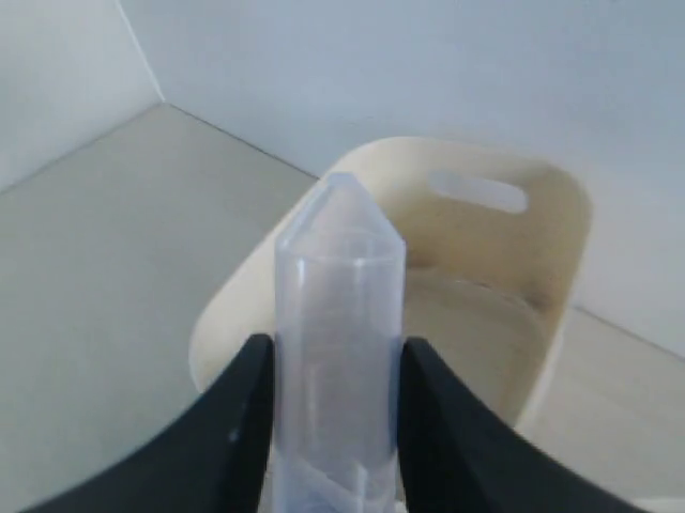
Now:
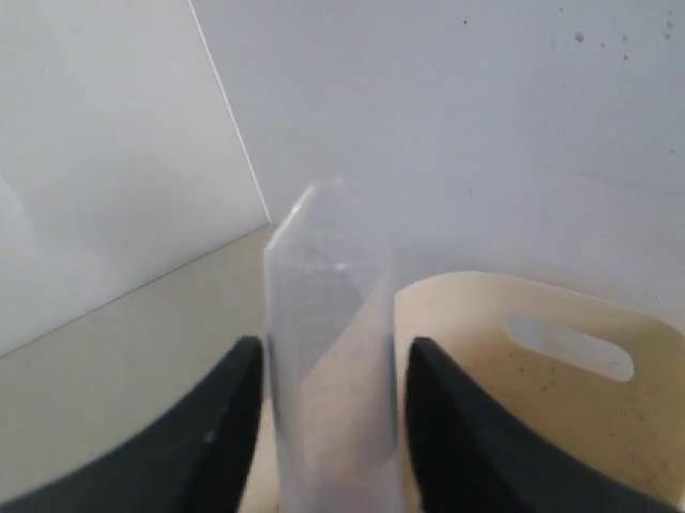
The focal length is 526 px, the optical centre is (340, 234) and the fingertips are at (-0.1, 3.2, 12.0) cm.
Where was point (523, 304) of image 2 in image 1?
[446, 161]
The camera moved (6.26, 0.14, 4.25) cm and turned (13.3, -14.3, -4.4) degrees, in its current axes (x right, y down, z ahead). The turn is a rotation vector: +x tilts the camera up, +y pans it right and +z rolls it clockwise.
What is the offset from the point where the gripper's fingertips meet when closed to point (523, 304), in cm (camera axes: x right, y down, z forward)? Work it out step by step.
Same point in image 1: (446, 161)
Lens distortion: small
Corrected for the turn = (446, 161) rotated by (-13.3, 14.3, 4.4) degrees = (594, 298)
Parallax in x = 594 - 523 = 71 px
Pixels from centre = 594 - 340 = 254 px
Depth = (focal length * move right - pixels from centre * move ahead) / parallax = (526 * 6.26 - 254 * 4.25) / 71 = (3292.76 - 1079.5) / 71 = 2213.26 / 71 = 31.2 cm
Right of the camera = (x - centre x) * depth / focal length = (523 - 340) * 31.2 / 526 = 10.9 cm
Down from the camera = (y - centre y) * depth / focal length = (304 - 234) * 31.2 / 526 = 4.2 cm
From the fingertips = (right, down, depth) - fingertips = (10.9, 4.2, 31.2) - (-0.1, 3.2, 12.0) = (11.0, 1.0, 19.2) cm
Between the fingers? no
